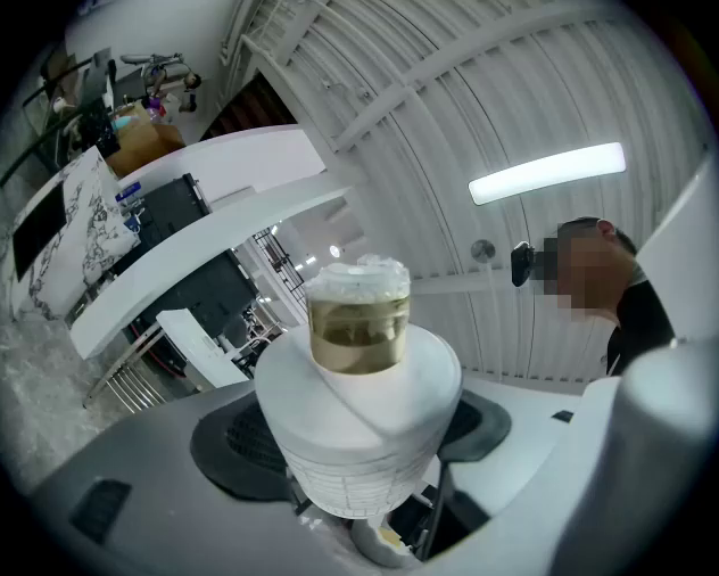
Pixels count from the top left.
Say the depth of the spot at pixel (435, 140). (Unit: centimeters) 112.7
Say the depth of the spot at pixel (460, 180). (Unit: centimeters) 120.8
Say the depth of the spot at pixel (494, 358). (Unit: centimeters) 199.7
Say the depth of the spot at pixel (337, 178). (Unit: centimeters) 147.3
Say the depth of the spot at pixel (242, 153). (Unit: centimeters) 122.9
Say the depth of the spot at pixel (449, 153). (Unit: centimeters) 111.9
